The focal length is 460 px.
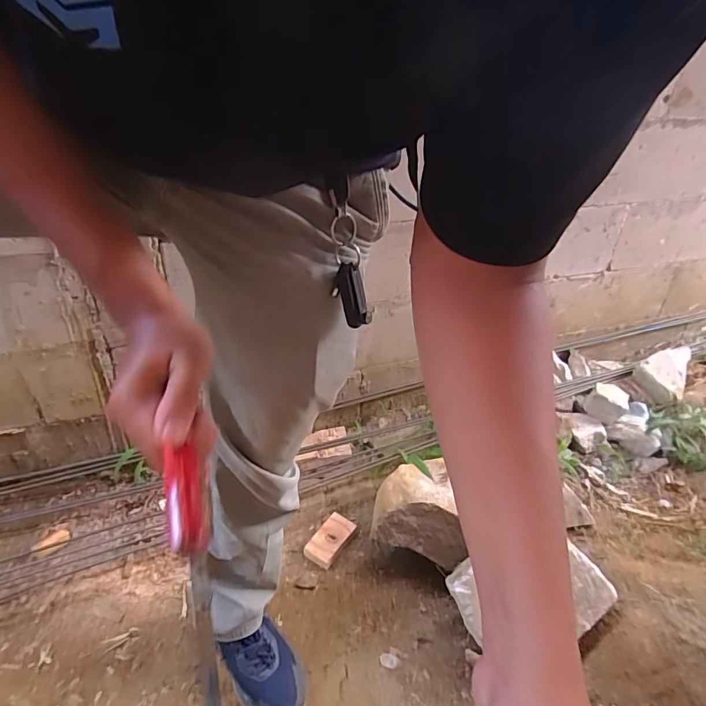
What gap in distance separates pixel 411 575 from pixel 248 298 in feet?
2.680

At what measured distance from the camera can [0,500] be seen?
111.1 cm

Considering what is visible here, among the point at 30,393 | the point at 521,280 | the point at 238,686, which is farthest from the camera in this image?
the point at 30,393

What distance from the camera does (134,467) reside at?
1.145 meters

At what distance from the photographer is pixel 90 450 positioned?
1146 mm

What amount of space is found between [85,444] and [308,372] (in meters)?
0.878

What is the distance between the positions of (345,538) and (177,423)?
2.909 feet

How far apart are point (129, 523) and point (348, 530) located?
0.516 meters

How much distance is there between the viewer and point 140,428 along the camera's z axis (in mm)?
293

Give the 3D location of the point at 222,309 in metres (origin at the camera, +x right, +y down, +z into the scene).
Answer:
(-0.138, -0.045, 0.487)

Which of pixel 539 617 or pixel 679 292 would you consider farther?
pixel 679 292

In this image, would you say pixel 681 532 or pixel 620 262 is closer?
pixel 681 532

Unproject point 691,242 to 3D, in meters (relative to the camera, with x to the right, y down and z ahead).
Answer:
(1.037, -0.339, 1.414)

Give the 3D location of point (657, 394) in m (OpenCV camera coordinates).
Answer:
(0.903, 0.124, 1.369)

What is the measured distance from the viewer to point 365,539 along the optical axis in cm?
108.9

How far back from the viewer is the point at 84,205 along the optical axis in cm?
33.1

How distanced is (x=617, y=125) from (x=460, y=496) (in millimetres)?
229

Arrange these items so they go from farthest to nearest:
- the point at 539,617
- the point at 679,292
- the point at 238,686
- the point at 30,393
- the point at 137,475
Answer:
the point at 679,292
the point at 137,475
the point at 30,393
the point at 238,686
the point at 539,617

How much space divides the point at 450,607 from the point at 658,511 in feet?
1.902

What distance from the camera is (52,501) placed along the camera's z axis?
1122mm

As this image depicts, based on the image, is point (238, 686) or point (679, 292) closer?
point (238, 686)

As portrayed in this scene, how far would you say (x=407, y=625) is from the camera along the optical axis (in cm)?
94.0

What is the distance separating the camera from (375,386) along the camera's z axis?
1.350 m
